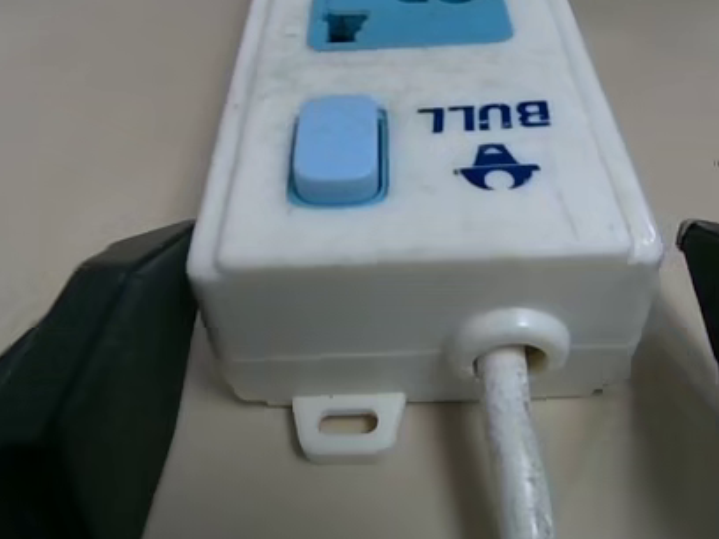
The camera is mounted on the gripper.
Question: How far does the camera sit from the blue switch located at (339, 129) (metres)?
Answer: 0.09m

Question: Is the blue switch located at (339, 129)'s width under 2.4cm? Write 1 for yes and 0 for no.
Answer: 1

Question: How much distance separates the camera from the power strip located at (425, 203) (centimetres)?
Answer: 9cm

